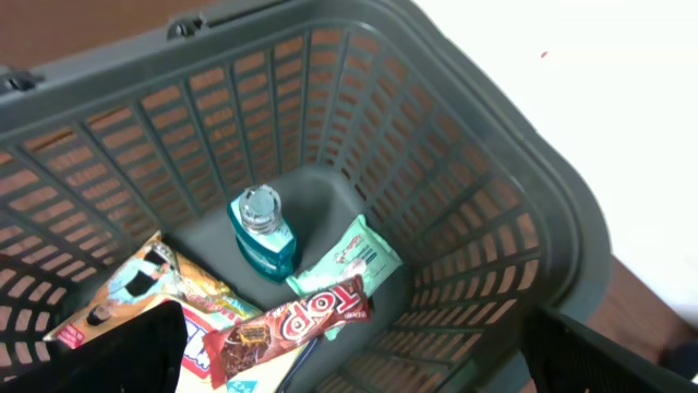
From the hand's current position, the grey basket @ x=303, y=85 is to the left.
Measured sideways from the fingers, the position of the red plastic snack packet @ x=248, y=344 is 9.9 cm to the left.
The axial distance from the jaws to the red plastic snack packet is 17.1 cm.
Laterally, the snack bag @ x=362, y=255 lies away from the gripper tips by 1.4 cm to the right.
The distance separating the teal mouthwash bottle from the fingertips is 21.7 cm.
In the tool frame, the up-or-down offset from the tool line to the red plastic snack packet is 20.4 cm down.
